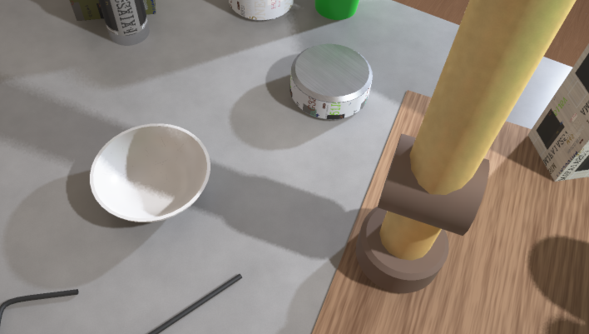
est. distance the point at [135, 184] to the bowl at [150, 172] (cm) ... 1.8
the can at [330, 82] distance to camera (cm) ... 52.7
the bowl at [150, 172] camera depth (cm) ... 49.0
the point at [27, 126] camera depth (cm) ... 51.9
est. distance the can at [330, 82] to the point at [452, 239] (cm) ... 19.2
